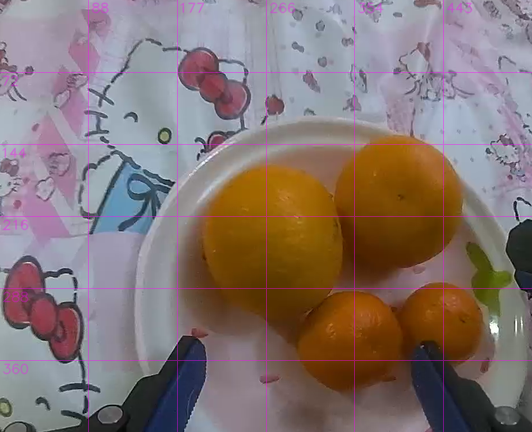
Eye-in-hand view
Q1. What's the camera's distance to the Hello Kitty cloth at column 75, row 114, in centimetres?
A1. Roughly 17 centimetres.

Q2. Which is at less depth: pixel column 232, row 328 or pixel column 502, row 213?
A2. Pixel column 232, row 328.

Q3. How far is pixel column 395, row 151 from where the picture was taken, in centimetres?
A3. Roughly 15 centimetres.

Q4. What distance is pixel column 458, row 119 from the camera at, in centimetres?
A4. Roughly 22 centimetres.

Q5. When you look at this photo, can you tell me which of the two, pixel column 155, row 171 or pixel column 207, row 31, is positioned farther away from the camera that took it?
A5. Pixel column 207, row 31.

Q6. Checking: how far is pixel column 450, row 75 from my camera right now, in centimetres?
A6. Roughly 24 centimetres.

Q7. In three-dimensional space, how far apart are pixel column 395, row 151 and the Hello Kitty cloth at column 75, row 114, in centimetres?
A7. Roughly 17 centimetres.

